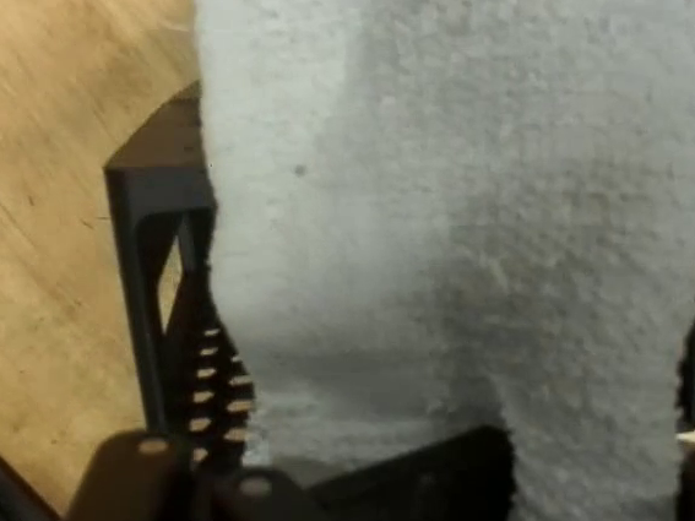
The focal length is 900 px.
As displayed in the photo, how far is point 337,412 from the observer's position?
15.2 cm

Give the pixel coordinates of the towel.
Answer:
(465,98)

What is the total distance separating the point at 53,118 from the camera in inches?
12.35

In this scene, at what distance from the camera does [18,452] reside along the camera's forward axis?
0.346 meters

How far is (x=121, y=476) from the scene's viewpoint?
11.9 centimetres

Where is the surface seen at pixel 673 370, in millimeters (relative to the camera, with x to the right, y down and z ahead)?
(49, 17, 136)

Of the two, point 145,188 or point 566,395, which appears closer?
point 566,395

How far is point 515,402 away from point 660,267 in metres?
0.030

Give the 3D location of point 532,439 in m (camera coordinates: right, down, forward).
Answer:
(0.029, 0.028, 0.138)

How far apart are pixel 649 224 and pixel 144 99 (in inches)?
8.74

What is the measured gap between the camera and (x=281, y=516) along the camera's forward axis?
112 mm

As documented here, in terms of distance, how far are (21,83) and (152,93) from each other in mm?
44

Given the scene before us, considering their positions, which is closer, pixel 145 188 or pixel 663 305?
pixel 663 305

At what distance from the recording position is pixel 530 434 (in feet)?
0.453

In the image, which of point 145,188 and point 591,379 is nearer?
point 591,379

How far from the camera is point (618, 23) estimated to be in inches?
5.12

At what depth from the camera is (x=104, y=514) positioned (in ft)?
0.362

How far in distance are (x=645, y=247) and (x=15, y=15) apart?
0.802 feet
